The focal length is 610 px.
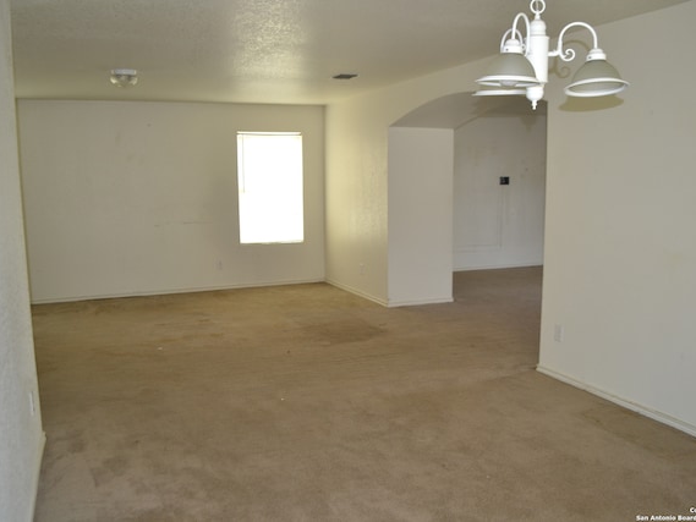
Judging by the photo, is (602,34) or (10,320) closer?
(10,320)

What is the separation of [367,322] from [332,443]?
2.78 metres

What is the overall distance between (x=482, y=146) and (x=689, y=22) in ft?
19.5

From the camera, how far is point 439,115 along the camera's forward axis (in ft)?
20.4

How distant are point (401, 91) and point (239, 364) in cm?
317

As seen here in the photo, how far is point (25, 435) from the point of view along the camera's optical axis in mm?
2549

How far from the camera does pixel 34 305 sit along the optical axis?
7066mm

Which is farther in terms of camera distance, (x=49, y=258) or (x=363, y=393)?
(x=49, y=258)

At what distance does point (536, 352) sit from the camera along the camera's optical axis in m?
4.94

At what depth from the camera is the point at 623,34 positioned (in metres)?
3.64

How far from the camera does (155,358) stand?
490 centimetres

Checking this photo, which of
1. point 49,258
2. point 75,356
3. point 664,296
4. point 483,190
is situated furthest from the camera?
point 483,190

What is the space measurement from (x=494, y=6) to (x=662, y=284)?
6.07ft

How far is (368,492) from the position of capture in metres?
2.79

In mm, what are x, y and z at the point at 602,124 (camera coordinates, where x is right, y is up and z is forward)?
(1615, 869, 3852)

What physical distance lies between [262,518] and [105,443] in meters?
1.24

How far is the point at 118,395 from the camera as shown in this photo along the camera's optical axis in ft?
13.4

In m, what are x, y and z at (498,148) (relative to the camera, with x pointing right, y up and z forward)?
(2.30, 1.72, 9.28)

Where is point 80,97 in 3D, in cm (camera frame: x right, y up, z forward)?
(-300, 184, 683)

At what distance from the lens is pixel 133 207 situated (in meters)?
7.45

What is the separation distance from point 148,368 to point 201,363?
0.39m

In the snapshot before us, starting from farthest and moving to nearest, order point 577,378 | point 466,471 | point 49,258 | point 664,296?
point 49,258 > point 577,378 > point 664,296 > point 466,471

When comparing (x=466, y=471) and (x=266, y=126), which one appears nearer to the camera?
(x=466, y=471)
